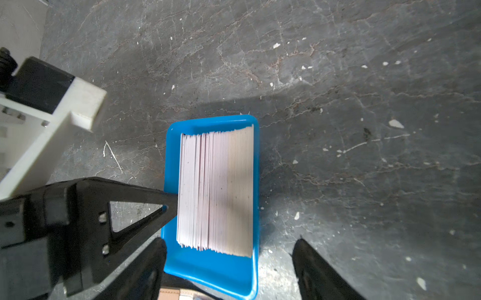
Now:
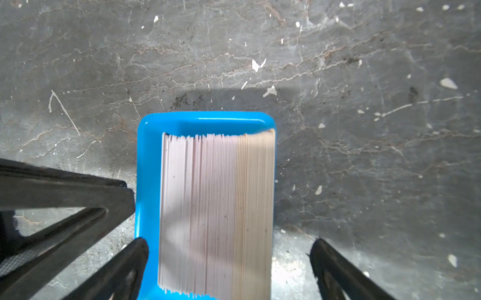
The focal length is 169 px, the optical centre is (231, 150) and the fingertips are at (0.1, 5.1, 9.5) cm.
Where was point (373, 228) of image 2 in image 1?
[346, 250]
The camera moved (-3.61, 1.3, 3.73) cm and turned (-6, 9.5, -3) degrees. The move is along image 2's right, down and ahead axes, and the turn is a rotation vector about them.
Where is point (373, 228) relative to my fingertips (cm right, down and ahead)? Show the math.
Same point in image 1: (346, 250)
Lens distortion: small
With the camera's turn undone = (346, 250) rotated by (6, -9.5, 3) degrees = (300, 225)
Shift in x = 300 - 373 = -73 px
Pixels from centre = 300 - 231 = 69 px
Depth = (focal length * move right - pixels from centre * move ahead) / shift = (169 * (-3.61) - 69 * 3.73) / (-73) = (-610.09 - 257.37) / (-73) = -867.46 / (-73) = 11.9 cm
Right of the camera ~ 10.1 cm
Down from the camera ~ 5.2 cm
From the fingertips = (right, down, depth) - fingertips = (10.1, 5.2, 11.9) - (0.1, 5.1, 9.5) = (10.0, 0.1, 2.4) cm
Between the fingers? no
